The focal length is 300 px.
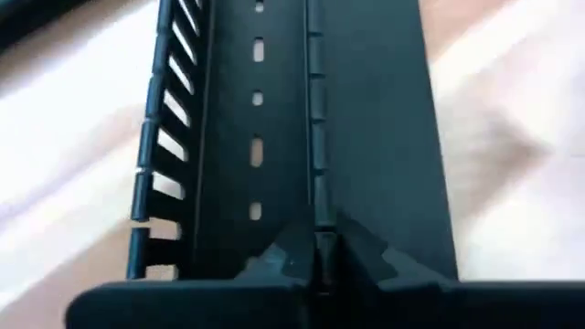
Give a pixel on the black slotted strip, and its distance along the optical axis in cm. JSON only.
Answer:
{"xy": [273, 119], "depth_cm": 13.4}

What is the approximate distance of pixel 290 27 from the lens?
0.481 ft

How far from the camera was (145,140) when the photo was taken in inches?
3.84

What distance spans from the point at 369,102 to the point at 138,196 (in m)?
0.102

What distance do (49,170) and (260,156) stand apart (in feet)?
0.301

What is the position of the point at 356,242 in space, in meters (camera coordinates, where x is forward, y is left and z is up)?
(0.075, -0.016, -0.019)

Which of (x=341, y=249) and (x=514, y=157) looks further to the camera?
(x=514, y=157)

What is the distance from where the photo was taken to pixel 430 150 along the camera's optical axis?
0.427ft

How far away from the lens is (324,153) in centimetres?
9.8

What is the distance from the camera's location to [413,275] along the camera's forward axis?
0.059 metres

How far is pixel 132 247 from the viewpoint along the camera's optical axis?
3.56 inches

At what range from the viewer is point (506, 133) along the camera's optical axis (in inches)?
5.29

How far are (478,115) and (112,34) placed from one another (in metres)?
0.180

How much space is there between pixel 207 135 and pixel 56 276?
0.271 ft

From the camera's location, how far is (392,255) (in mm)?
69

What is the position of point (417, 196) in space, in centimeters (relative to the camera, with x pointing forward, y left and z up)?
(12.5, -5.2, -1.2)

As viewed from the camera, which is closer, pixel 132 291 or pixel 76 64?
pixel 132 291

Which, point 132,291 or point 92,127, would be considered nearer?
point 132,291
